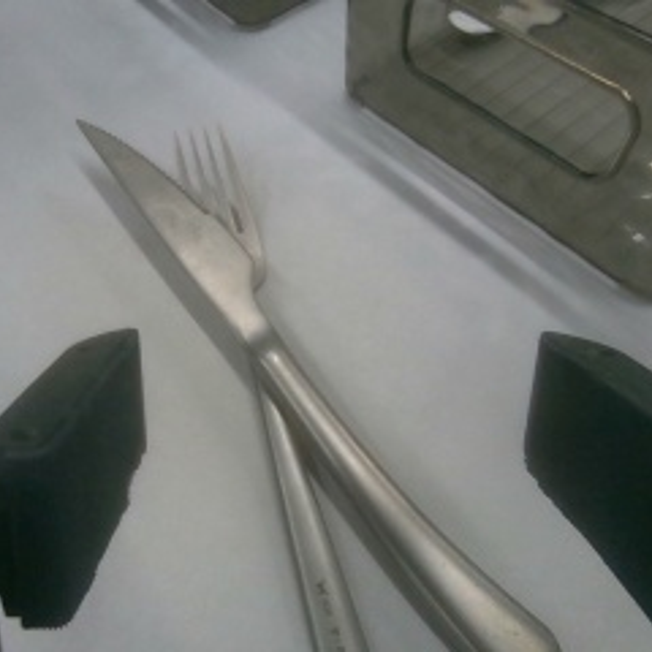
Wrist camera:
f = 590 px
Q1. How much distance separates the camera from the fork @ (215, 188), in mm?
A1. 229 mm

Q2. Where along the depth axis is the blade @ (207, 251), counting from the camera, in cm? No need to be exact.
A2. 20 cm

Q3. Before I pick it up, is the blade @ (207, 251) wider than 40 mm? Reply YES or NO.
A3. NO

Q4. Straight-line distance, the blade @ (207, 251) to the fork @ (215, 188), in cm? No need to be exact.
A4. 4 cm

